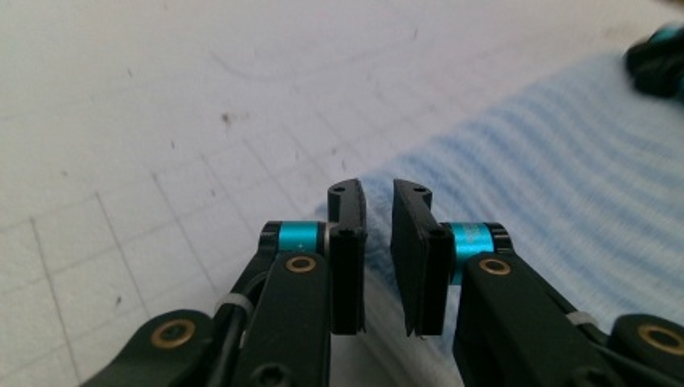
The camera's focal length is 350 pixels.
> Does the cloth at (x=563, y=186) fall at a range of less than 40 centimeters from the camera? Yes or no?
yes
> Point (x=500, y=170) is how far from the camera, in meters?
It's 0.164 meters away.
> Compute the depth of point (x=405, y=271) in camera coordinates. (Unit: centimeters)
About 8.7 centimeters.
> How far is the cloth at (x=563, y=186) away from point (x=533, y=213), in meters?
~0.029 meters
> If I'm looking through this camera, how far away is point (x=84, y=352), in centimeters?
It's roughly 9.6 centimeters from the lens.
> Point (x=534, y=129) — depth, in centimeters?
Point (x=534, y=129) sits about 18.4 centimeters away.
